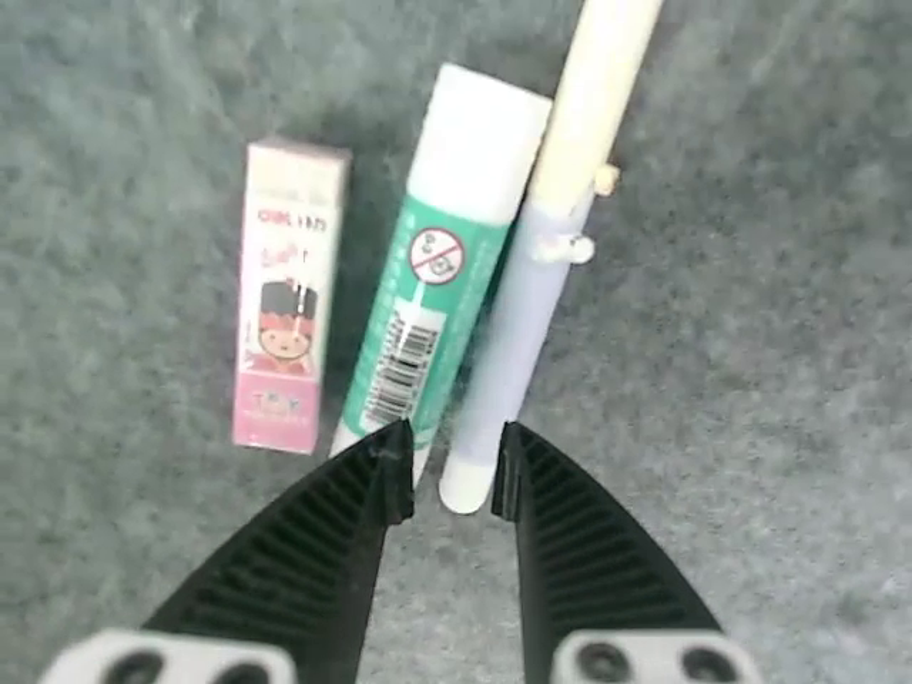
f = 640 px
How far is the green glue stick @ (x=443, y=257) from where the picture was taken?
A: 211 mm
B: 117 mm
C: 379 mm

B

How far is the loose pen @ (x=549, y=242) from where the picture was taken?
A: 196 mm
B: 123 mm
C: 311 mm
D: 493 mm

B

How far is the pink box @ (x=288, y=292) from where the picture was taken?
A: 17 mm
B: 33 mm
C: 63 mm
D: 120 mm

D

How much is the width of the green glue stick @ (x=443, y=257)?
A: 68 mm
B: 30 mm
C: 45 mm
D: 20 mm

D

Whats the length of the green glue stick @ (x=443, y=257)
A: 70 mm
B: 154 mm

A

